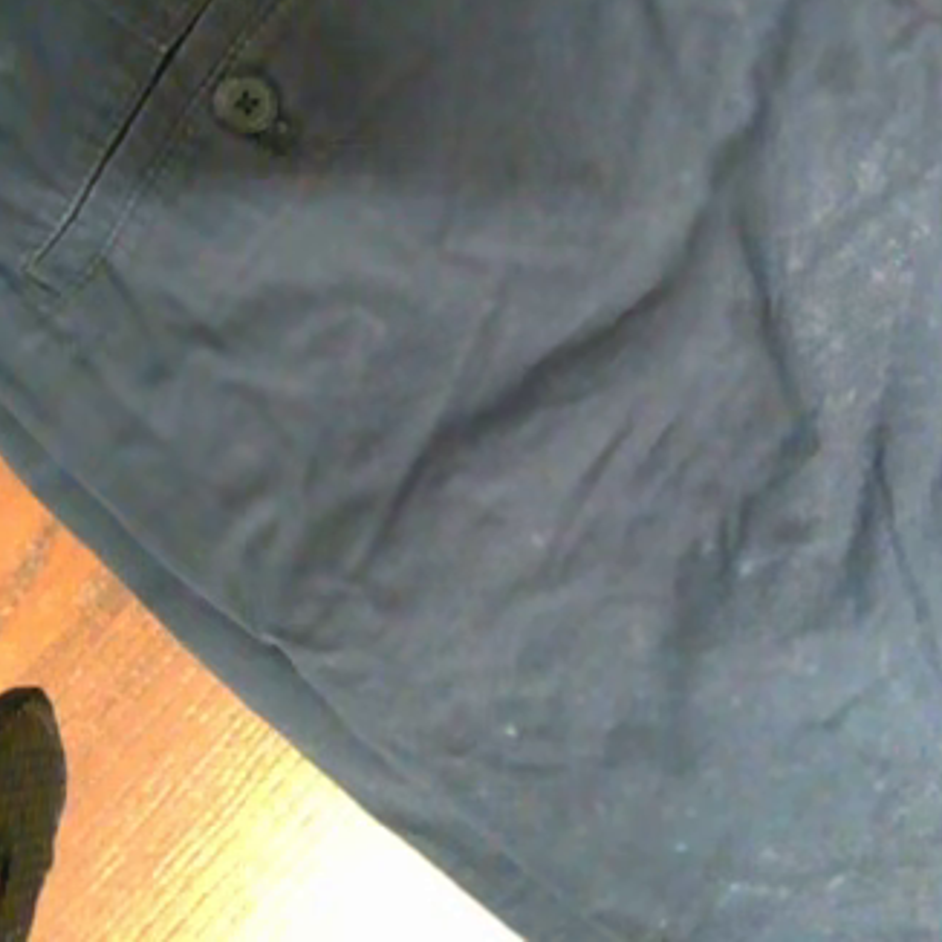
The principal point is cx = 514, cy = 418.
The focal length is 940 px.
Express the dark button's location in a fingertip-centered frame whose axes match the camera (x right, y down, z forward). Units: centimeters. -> (-6.8, -11.4, 14.0)
